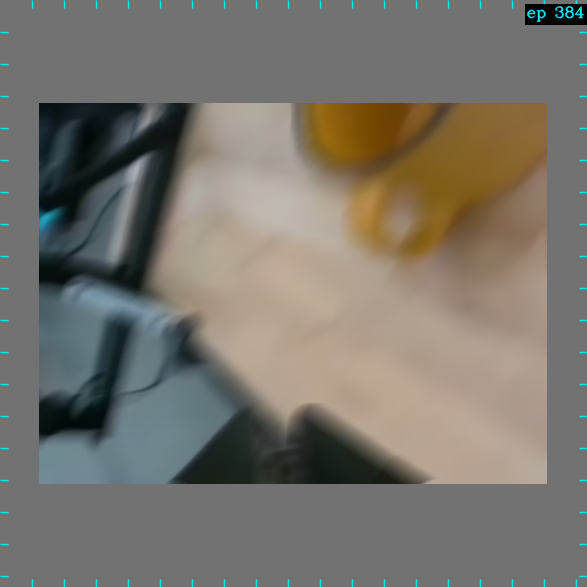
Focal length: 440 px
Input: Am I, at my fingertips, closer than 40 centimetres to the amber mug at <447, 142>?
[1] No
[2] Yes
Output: [2]
